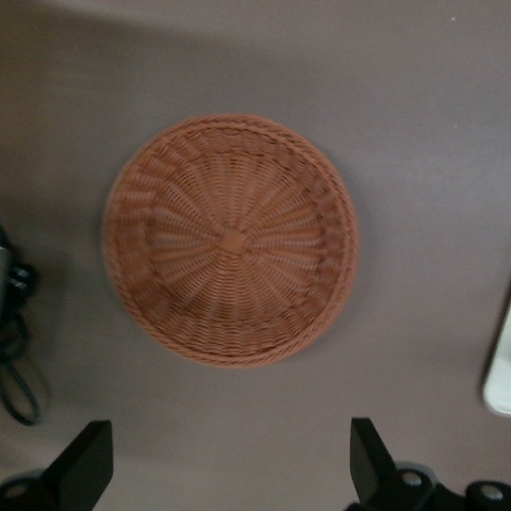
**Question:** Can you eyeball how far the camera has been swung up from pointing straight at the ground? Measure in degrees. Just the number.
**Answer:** 11

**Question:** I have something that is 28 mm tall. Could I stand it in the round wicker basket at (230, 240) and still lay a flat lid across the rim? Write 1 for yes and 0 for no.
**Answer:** 1

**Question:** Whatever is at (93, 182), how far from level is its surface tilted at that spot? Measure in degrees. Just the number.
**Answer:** 0

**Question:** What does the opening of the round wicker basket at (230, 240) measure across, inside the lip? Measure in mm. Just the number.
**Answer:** 274

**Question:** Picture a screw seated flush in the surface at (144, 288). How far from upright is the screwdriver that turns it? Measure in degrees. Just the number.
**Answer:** 51

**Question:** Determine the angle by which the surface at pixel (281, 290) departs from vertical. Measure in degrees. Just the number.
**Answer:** 87

